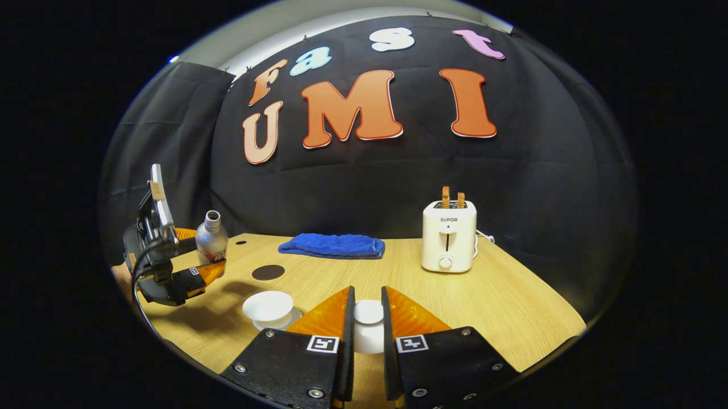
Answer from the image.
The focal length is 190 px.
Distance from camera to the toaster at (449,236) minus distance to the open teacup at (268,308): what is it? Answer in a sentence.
It's 5.5 inches farther away.

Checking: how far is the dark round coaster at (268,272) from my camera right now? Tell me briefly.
16.7 inches from the camera.

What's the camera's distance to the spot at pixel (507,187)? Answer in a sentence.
The depth is 17.8 inches.

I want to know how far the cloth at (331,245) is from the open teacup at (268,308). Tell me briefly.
Best guess: 14.4 inches.

